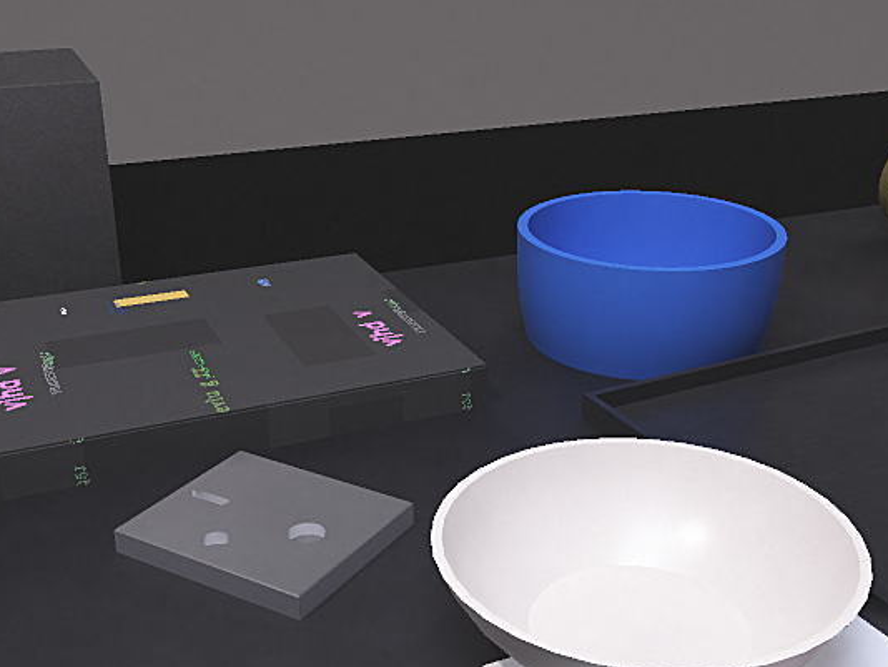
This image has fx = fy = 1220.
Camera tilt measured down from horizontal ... 22°
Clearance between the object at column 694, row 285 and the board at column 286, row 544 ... 14.5cm
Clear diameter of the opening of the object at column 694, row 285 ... 11.3cm
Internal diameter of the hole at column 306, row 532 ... 1.2cm
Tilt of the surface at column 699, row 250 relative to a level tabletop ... 85°
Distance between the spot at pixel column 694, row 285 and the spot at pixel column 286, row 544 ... 21.4cm
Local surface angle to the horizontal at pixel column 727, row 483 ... 62°
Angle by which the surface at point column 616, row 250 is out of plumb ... 6°
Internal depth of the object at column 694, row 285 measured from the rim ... 4.4cm
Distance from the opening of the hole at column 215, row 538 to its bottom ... 0.5cm
